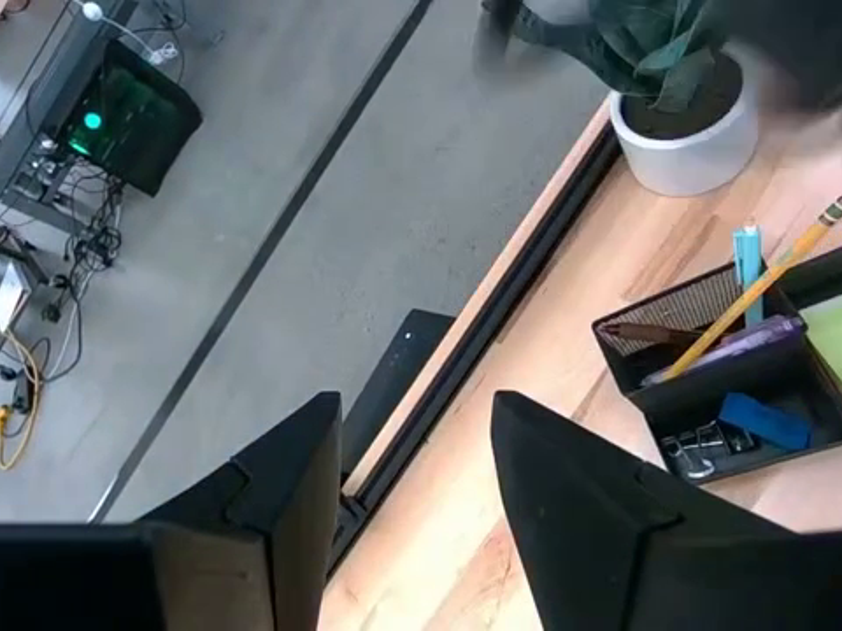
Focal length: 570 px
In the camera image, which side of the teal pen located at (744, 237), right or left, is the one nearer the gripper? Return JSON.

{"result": "left"}

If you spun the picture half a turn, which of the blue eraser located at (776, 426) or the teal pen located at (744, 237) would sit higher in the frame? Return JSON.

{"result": "the blue eraser"}

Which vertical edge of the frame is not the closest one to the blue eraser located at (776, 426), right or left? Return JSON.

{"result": "left"}

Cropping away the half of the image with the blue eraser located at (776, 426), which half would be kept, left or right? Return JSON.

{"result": "left"}

